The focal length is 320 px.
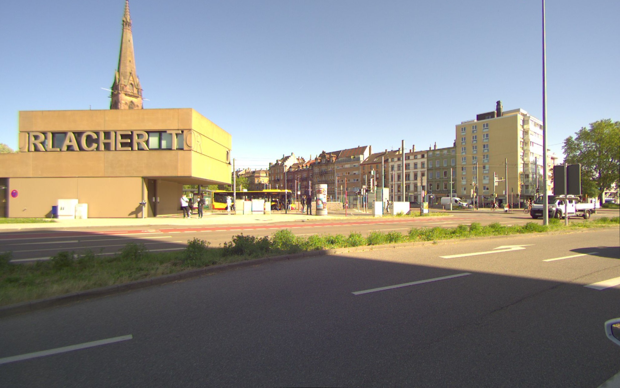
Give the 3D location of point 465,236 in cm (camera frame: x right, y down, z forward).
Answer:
(542, 138, 1127)

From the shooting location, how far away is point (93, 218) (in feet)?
63.5

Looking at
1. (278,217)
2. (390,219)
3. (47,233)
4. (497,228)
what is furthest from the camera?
(278,217)

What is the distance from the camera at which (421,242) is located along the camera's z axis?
33.2ft

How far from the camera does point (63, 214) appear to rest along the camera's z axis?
22327 millimetres

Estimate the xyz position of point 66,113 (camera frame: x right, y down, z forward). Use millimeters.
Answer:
(-17650, -5693, 22825)

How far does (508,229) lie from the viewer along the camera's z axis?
13199mm

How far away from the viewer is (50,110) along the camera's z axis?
23021 mm

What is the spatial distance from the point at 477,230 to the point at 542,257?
5049 mm

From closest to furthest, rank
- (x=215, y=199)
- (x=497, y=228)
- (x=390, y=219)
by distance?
(x=497, y=228)
(x=390, y=219)
(x=215, y=199)

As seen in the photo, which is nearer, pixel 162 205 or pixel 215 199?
pixel 162 205

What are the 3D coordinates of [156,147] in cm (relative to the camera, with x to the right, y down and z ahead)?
(-1104, -330, 2254)

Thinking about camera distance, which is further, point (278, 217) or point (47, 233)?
point (278, 217)

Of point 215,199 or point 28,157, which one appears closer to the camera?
point 28,157

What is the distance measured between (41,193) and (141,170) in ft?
24.7

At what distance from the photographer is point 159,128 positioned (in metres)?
22.8

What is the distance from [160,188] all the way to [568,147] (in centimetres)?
9365

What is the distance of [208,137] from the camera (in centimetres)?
2582

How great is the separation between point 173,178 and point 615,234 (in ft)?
90.8

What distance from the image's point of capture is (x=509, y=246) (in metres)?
9.59

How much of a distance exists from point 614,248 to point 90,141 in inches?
1144

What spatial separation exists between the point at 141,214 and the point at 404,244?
766 inches

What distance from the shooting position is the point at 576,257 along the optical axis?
818cm
